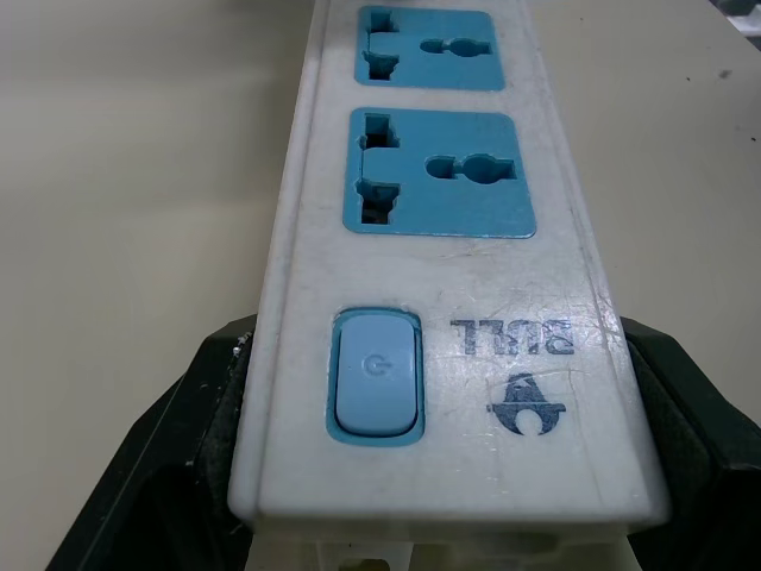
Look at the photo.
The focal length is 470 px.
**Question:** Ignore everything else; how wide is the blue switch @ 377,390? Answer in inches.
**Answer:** 0.4 inches

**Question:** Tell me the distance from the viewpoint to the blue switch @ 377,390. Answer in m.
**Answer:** 0.065 metres

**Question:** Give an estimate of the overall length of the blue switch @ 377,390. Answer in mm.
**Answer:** 18 millimetres

